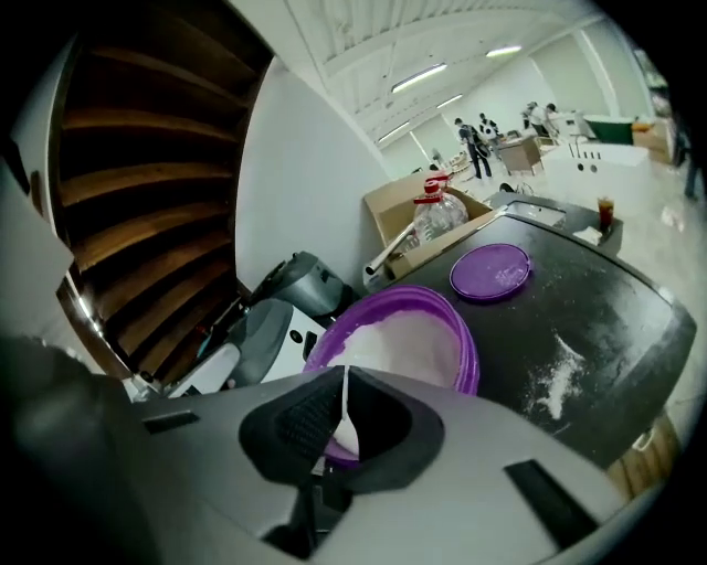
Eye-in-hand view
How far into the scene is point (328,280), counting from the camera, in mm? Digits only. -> 1131
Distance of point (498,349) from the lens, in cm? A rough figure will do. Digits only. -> 18
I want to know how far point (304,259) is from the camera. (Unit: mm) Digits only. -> 1055
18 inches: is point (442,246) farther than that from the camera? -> yes
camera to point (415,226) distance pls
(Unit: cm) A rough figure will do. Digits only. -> 74
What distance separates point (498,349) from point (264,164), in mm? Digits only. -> 1592
